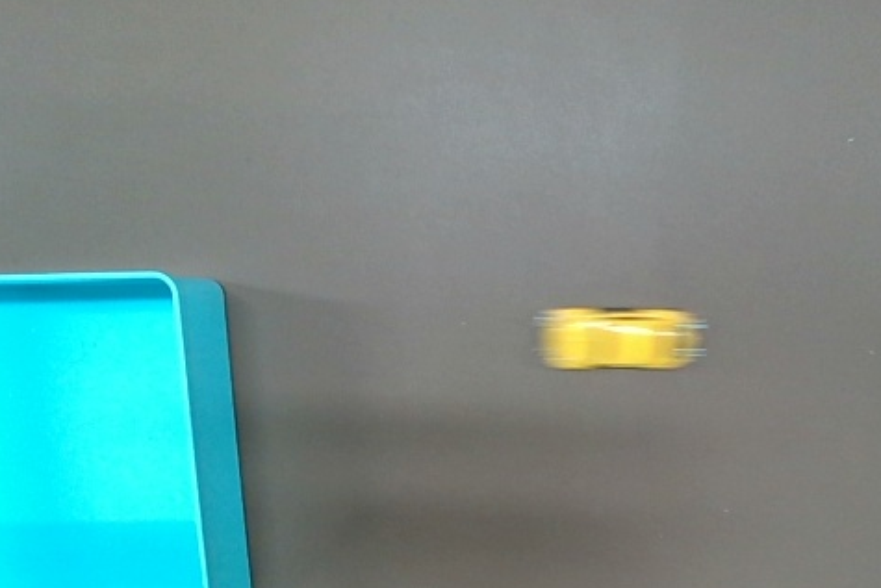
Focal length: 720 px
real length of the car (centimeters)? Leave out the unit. 13.0
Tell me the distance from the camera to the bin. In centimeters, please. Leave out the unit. 51.5
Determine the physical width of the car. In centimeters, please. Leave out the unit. 4.6
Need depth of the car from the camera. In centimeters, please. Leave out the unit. 56.1
